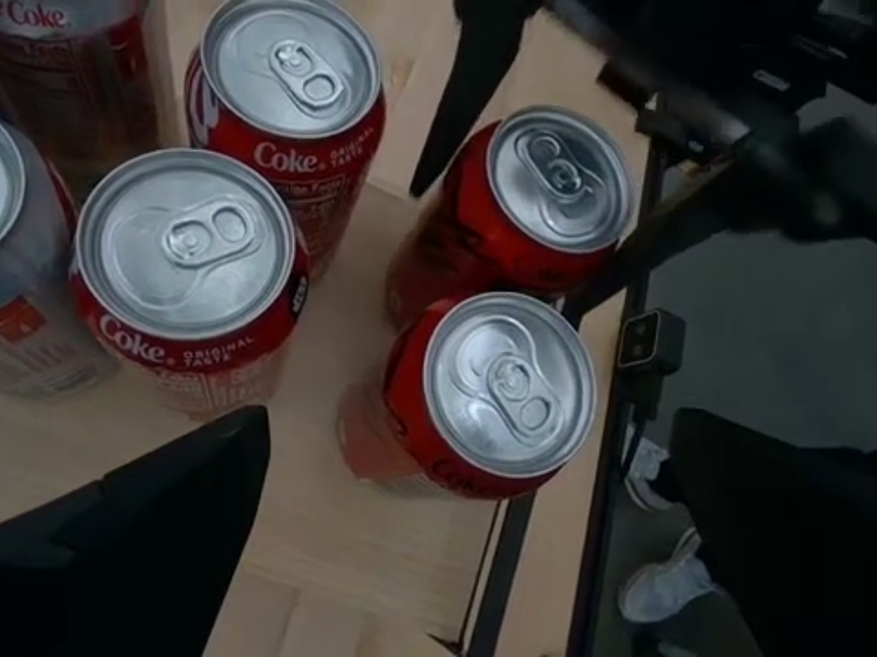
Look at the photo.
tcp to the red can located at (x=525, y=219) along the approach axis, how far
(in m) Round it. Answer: 0.09 meters from the fingertips.
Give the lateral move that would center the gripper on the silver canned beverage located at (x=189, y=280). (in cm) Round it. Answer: Maybe 7 centimeters left.
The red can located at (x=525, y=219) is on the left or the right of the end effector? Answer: The red can located at (x=525, y=219)? right.
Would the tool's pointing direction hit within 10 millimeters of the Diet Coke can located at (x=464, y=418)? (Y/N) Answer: N
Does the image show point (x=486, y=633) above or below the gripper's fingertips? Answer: Point (x=486, y=633) appears below the gripper's fingertips in the image.
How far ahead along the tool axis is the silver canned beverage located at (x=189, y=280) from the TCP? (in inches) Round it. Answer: 2 inches or so.
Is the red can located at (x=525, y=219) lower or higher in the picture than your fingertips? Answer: In the picture, the red can located at (x=525, y=219) appears higher than the fingertips.
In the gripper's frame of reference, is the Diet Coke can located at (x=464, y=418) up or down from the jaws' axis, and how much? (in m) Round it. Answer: It's 0.02 meters down in the gripper's frame.
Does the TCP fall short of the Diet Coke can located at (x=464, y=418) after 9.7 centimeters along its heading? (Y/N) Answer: N
